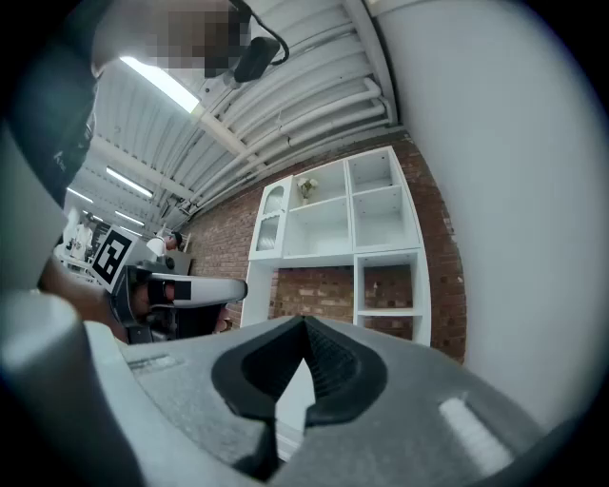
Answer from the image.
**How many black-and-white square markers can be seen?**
There is one black-and-white square marker.

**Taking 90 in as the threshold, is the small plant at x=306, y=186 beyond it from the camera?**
No

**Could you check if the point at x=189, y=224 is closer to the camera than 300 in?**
Yes

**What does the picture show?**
It shows a gripper's view of a mostly empty white shelving unit in a room with a brick wall.

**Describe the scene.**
A wide-angle view from a gripper shows a white shelving unit standing against a brick wall, under a white ceiling with pipes and strip lights. A person is at the upper left, and another gripper with a black-and-white marker is on the left. A plain pale wall runs along the right side.

